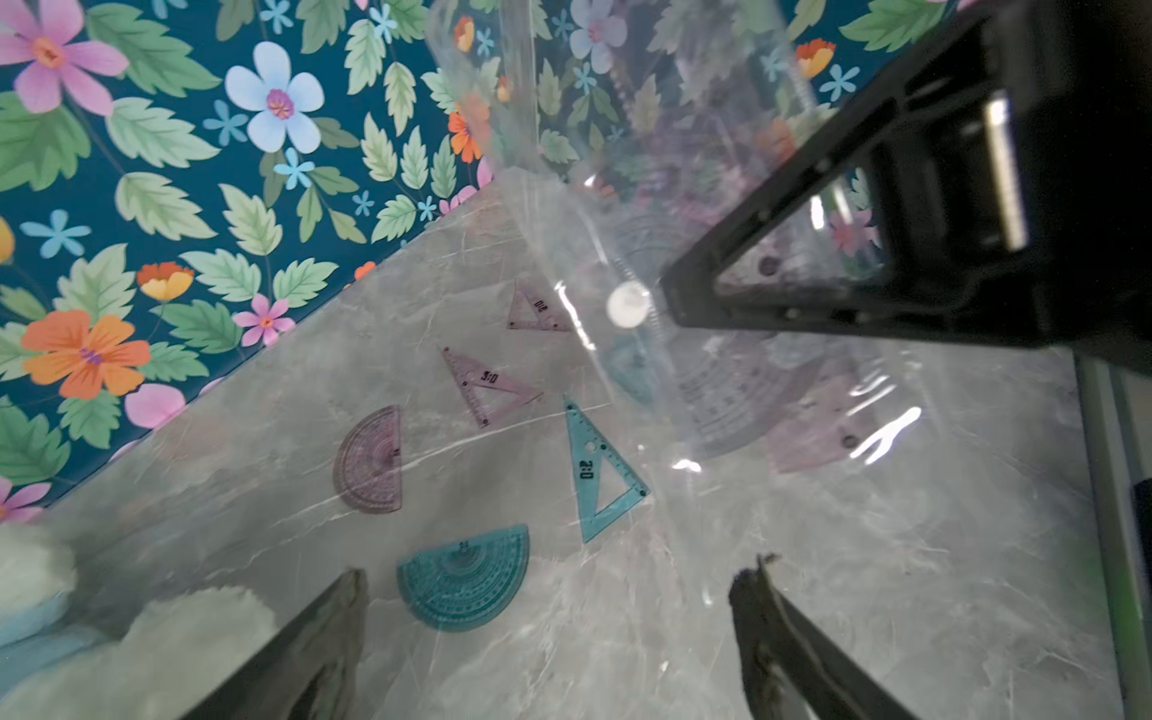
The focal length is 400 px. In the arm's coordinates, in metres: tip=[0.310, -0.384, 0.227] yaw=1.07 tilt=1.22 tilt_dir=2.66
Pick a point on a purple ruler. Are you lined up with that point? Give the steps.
Purple ruler: at (474, 376)
Going straight down, the gripper lands at: (575, 696)
Error right in the image ≈ -0.096 m
Error up in the image ≈ 0.245 m
Image right, in the arm's axes = (cos(yaw), sin(yaw)) = (cos(1.07), sin(1.07)) = (0.480, 0.877)
Image up, in the arm's axes = (-sin(yaw), cos(yaw)) = (-0.877, 0.480)
Move = error right × image right + error up × image up = -0.096 × (0.480, 0.877) + 0.245 × (-0.877, 0.480) = (-0.261, 0.033) m
Goal = tip + move = (0.310, -0.384) + (-0.261, 0.033) = (0.049, -0.351) m
Distance to move = √((-0.261)² + 0.033²) = 0.263 m
Lined up (within 0.02 m)? 0.263 ≥ 0.02, so no
